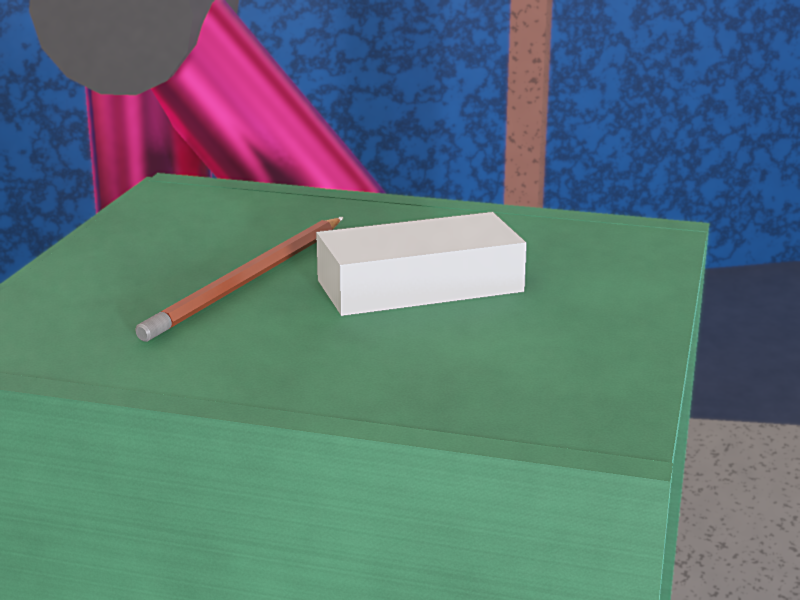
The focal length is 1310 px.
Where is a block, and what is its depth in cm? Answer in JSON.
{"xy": [420, 262], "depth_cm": 52.3}
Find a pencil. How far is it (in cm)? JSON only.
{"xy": [231, 281], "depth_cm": 53.9}
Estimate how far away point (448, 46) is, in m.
3.887
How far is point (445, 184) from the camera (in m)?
4.063
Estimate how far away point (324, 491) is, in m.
0.445
